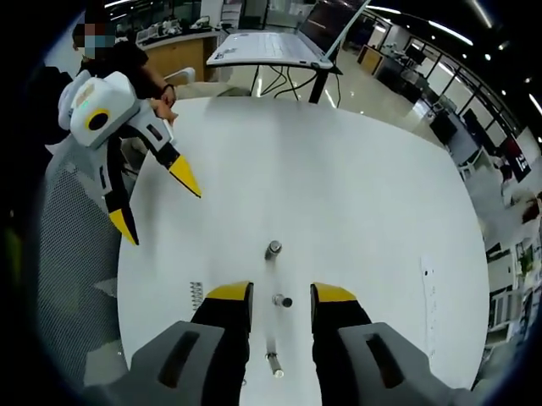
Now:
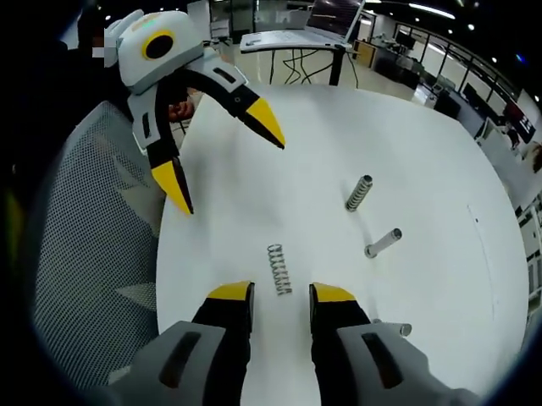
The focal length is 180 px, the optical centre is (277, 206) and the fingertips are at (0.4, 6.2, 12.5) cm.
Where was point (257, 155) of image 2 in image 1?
[206, 180]
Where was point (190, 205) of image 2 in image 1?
[137, 239]
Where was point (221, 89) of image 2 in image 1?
[152, 146]
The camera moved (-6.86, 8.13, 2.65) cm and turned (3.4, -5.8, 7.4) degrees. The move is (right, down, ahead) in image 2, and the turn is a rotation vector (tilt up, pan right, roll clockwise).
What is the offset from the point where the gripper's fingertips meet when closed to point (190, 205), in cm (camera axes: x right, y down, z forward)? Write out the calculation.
In image 1: (137, 239)
Lens distortion: too large to triangulate
Depth ≈ 14.0 cm
Right of the camera ≈ -7.3 cm
Down from the camera ≈ -0.1 cm
Offset = (right, down, depth) − fingertips = (-7.3, -0.1, 14.0) − (0.4, 6.2, 12.5) = (-7.7, -6.3, 1.5) cm
Between the fingers? no
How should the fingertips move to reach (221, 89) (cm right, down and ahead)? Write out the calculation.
In image 1: (152, 146)
Lens distortion: too large to triangulate
Depth ≈ 13.1 cm
Right of the camera ≈ -5.0 cm
Down from the camera ≈ -10.6 cm
Offset = (right, down, depth) − fingertips = (-5.0, -10.6, 13.1) − (0.4, 6.2, 12.5) = (-5.4, -16.8, 0.6) cm
Between the fingers? no
